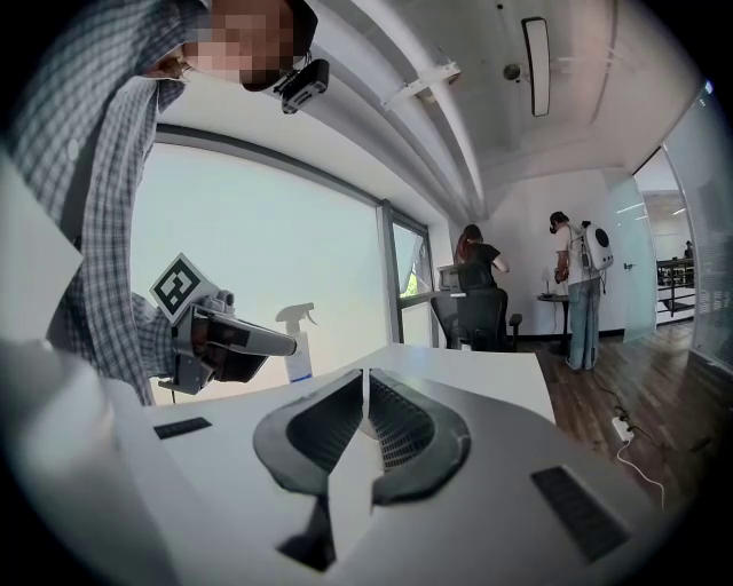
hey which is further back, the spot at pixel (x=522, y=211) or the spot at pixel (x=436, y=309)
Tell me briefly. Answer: My answer is the spot at pixel (x=522, y=211).
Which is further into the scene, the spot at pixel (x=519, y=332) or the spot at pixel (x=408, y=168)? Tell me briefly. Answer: It would be the spot at pixel (x=519, y=332).
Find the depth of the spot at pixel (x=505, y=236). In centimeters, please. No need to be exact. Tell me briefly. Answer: About 221 cm from the camera.
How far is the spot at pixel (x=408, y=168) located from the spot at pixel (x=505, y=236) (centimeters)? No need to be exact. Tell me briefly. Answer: Looks like 206 cm.
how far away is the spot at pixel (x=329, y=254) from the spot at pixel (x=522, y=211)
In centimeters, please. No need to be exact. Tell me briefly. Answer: It's about 294 cm.
